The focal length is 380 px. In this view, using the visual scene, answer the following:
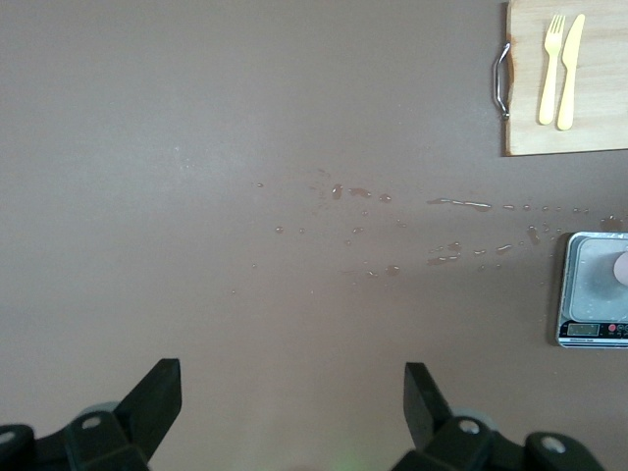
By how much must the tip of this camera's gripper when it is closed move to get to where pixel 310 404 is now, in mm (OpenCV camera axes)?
(-1, 236, 521)

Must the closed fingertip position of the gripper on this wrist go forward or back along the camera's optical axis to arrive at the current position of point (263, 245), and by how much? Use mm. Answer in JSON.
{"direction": "forward", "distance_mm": 477}

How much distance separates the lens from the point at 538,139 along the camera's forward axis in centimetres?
60.9

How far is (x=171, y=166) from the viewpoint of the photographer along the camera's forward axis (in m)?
0.617

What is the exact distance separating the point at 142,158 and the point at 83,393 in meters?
0.433

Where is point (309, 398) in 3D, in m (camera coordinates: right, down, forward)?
(-0.014, 0.287, 0.684)

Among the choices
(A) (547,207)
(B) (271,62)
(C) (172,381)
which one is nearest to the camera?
(C) (172,381)

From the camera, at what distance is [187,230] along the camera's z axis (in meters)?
0.634

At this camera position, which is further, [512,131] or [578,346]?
[578,346]

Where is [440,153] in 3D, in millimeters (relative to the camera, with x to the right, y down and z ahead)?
(202, -142, 624)

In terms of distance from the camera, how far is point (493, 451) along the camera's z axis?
9.8cm

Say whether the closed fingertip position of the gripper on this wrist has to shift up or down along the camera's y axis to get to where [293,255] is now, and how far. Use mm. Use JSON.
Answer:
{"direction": "up", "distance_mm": 35}

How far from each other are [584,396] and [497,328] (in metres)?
0.219

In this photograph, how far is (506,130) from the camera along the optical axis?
610 mm

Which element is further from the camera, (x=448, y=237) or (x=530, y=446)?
(x=448, y=237)

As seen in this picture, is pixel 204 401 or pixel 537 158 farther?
pixel 204 401

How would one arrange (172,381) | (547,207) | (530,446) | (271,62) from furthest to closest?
(547,207)
(271,62)
(172,381)
(530,446)

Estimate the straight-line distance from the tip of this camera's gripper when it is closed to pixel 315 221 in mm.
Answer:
481

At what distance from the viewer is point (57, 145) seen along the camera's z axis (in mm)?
608

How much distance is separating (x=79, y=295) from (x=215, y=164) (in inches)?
12.86

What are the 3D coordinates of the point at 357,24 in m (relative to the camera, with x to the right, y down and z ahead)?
(0.064, -0.338, 0.591)

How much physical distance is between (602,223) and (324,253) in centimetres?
48.1

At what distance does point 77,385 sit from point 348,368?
1.589 feet

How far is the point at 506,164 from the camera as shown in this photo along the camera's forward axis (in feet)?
2.061

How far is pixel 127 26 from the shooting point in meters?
0.584

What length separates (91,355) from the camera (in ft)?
2.175

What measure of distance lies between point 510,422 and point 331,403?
0.337 meters
